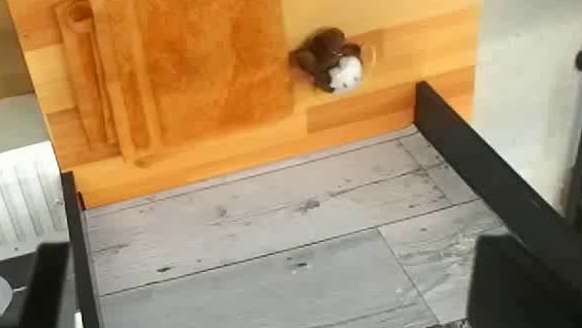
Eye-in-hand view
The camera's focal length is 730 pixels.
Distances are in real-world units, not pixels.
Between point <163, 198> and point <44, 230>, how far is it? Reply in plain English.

About 4.7 in apart.

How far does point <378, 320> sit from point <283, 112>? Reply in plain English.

My estimate is 8.8 in.

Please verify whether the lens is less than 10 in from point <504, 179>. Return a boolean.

false

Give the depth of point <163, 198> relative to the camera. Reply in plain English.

The camera is 26.4 in from point <163, 198>.

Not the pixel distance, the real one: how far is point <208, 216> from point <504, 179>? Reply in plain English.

Roughly 9.4 in in a straight line.

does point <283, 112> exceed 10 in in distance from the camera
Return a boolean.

true

